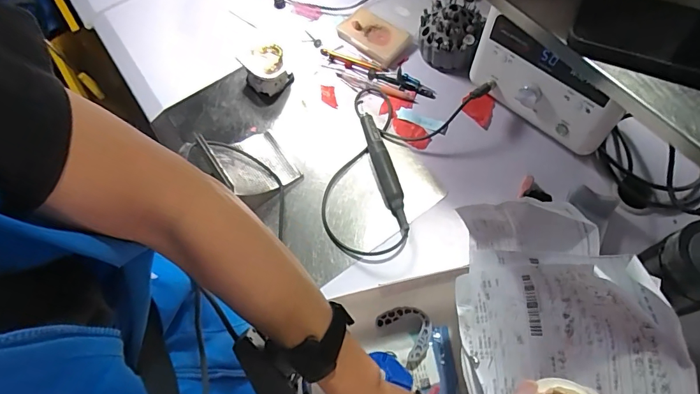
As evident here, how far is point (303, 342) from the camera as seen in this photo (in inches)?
13.99

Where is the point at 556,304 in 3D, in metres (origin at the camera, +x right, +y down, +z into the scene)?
(0.167, 0.087, 0.338)

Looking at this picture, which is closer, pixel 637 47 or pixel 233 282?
pixel 233 282

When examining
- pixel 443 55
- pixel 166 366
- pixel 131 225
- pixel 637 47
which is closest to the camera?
pixel 131 225

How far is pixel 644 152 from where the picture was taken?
0.60m

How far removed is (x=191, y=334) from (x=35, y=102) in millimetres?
271

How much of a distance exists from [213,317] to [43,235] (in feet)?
0.93

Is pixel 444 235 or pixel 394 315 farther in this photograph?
pixel 444 235

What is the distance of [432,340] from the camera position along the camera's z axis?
516 millimetres

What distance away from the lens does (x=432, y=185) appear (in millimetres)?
622

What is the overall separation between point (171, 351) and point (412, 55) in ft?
1.81

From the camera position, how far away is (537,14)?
1.307 ft

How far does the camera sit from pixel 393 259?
1.901ft

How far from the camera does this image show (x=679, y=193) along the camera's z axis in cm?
54.5

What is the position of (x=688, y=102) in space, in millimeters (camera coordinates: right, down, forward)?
(296, -82, 349)

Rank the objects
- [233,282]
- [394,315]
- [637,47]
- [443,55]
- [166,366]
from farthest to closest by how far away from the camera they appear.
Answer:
[443,55] → [394,315] → [166,366] → [637,47] → [233,282]

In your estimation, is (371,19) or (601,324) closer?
(601,324)

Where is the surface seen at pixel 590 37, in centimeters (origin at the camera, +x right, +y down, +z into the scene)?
(22.0, -14.5, 36.9)

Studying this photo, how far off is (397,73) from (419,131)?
0.397ft

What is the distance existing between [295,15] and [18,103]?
0.63m

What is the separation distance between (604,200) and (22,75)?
592mm

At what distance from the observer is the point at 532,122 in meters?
0.60

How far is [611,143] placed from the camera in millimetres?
597
